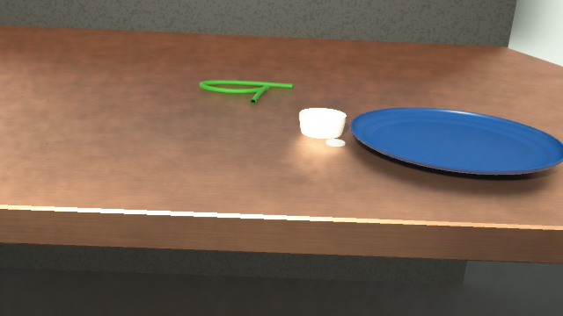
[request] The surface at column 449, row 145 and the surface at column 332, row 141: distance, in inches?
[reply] 4.6
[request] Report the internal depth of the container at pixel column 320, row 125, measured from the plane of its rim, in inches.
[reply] 0.7
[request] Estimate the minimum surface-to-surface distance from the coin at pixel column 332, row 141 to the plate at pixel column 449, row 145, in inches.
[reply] 0.4
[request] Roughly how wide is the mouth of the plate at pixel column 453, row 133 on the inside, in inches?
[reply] 7.8
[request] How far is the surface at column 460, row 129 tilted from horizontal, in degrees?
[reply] 0
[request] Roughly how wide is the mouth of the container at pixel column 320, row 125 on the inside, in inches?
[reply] 1.8
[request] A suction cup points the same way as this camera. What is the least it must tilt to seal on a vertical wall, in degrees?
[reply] 20
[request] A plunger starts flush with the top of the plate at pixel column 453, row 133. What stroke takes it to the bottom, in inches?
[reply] 0.4
